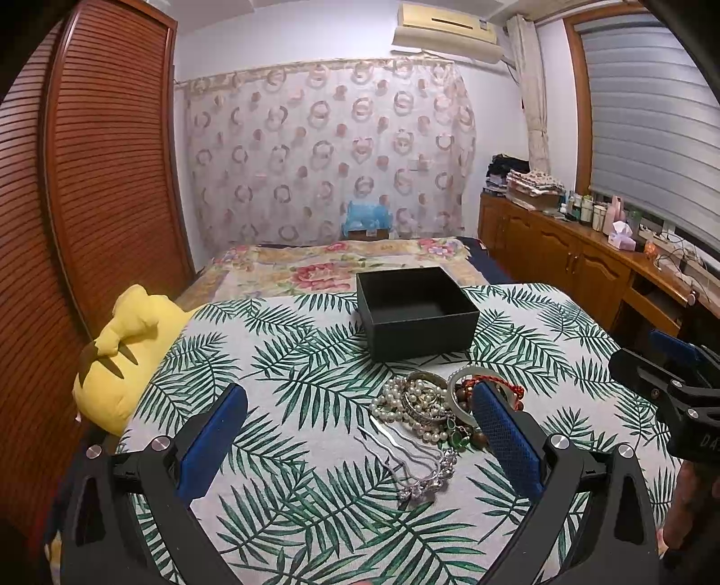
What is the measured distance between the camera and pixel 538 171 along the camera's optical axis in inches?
61.78

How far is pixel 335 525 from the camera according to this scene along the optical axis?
6.30 inches

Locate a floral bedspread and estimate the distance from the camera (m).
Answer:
(342, 266), 1.299 m

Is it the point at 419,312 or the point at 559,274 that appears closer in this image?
the point at 419,312

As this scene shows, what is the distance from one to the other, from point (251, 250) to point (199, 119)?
53.93 inches

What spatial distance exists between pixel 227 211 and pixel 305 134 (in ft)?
2.871

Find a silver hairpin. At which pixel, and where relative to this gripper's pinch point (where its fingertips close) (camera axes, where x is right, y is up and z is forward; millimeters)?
[405,455], offset (40, -95, 84)

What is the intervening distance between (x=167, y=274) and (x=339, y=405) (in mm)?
1156

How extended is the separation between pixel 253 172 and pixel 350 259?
122.7 cm

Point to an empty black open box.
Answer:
(416, 311)

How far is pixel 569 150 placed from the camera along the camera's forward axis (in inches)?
52.76

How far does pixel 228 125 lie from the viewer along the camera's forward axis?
5.333 feet

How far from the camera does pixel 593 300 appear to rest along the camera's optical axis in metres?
1.030

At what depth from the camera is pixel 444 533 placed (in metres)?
0.149

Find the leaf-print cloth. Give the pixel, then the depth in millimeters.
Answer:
[279, 351], 338 millimeters

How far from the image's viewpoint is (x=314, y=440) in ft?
0.756

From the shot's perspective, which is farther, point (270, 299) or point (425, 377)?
point (270, 299)

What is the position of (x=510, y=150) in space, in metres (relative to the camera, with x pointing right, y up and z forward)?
(1.292, 1.338, 1.838)

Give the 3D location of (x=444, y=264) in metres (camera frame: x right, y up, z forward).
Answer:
(0.413, 0.204, 1.300)

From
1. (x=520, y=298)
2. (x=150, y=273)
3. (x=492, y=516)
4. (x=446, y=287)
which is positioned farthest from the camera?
(x=150, y=273)

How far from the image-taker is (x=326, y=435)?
0.773ft

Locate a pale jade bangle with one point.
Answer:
[459, 376]

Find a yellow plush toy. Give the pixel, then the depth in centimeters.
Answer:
(131,351), 46.8 centimeters
